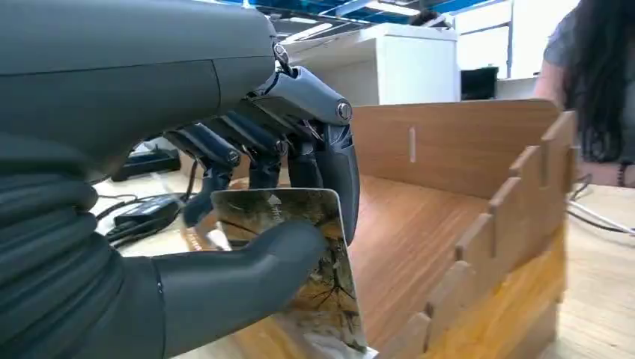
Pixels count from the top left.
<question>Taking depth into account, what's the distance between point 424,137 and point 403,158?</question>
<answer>2.8 cm</answer>
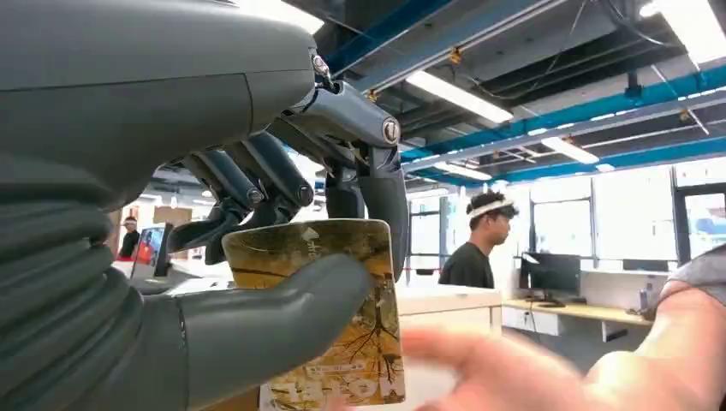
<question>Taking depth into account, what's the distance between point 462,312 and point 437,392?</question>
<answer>7.5 cm</answer>
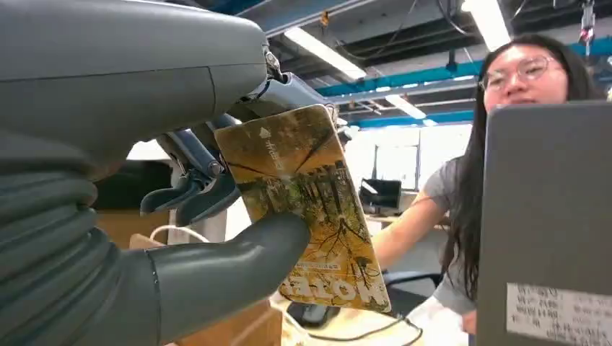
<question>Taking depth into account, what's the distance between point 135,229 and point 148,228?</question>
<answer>3.0 cm</answer>
